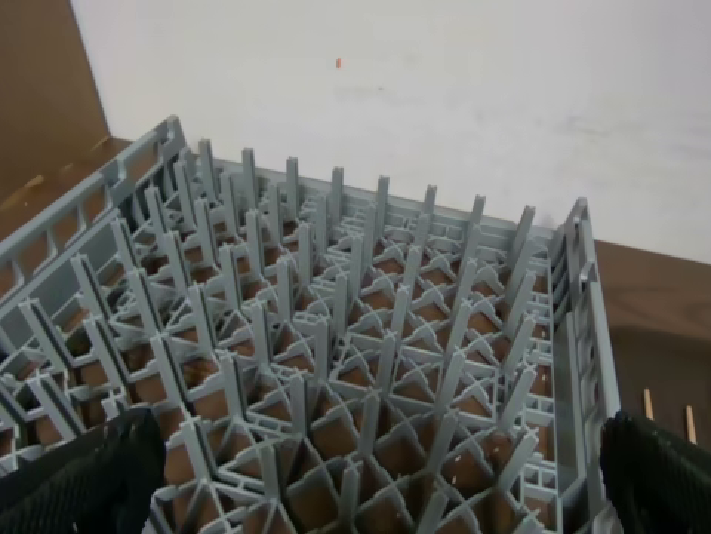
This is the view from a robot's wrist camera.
Distance from the fingertips to the grey dish rack at 329,341: 13.0 in.
